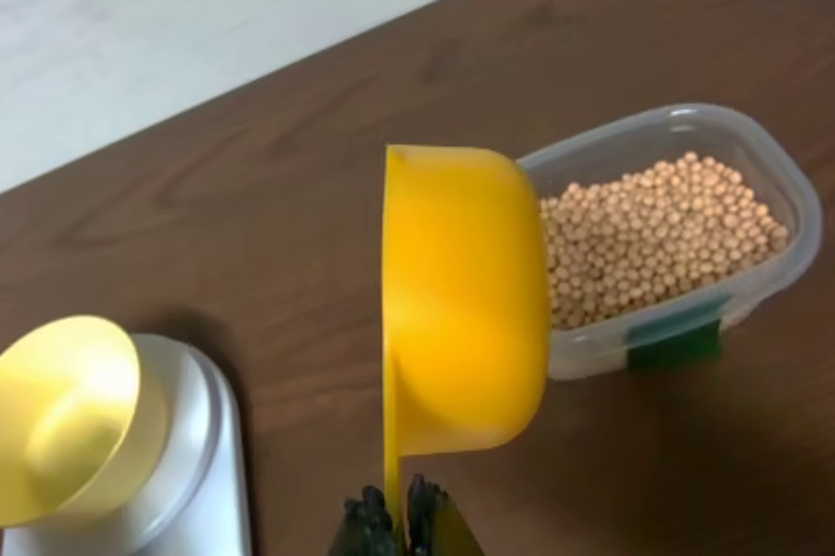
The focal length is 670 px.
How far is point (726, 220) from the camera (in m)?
0.328
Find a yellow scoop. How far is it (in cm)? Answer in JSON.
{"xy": [464, 244], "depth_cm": 9.9}
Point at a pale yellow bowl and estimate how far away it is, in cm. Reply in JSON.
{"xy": [54, 443], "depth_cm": 38.6}
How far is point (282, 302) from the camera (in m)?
0.451
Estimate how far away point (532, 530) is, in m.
0.322
